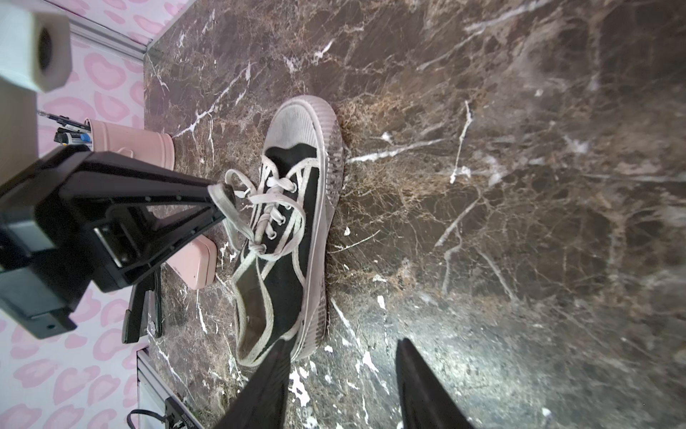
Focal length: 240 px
**I'd like the distance from the camera to the spot at <565, 57>.
A. 142 mm
B. 40 mm
C. 76 mm**
A

**please estimate depth for the spot at <607, 164>
A. 555 mm
B. 272 mm
C. 65 mm
D. 133 mm**
D

**how far away is the spot at <419, 27> from the camera in this shot
A. 191 mm
B. 413 mm
C. 890 mm**
A

